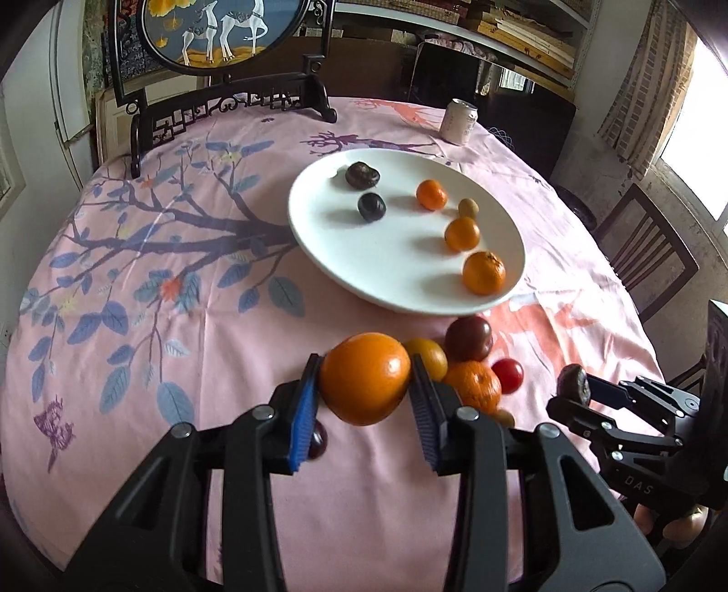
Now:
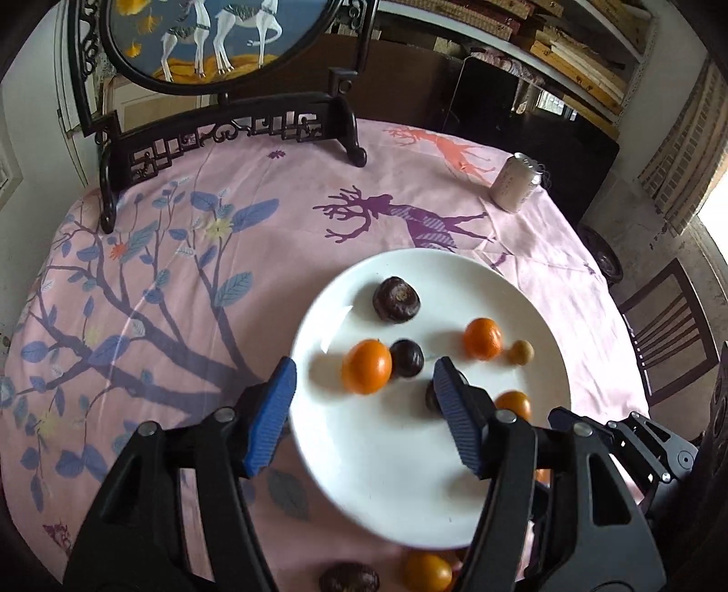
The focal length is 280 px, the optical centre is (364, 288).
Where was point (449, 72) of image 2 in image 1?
[406, 58]
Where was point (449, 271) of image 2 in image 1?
[401, 161]
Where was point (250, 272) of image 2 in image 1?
[257, 174]
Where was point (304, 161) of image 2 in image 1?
[289, 121]
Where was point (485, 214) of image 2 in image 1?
[434, 143]
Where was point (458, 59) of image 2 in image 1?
[413, 46]
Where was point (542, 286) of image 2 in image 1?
[487, 182]
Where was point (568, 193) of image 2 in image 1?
[535, 158]
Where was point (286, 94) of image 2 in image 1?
[273, 75]
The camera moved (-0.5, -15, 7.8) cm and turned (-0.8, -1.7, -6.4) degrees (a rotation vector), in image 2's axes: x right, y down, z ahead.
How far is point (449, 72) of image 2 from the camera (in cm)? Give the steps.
Match in image 1: (406, 58)
Lens distortion: too large to triangulate
Depth by eye ≈ 76.5 cm
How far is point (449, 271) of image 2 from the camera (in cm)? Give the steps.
Match in image 1: (401, 161)
Lens distortion: too large to triangulate
Depth by eye ≈ 26.5 cm
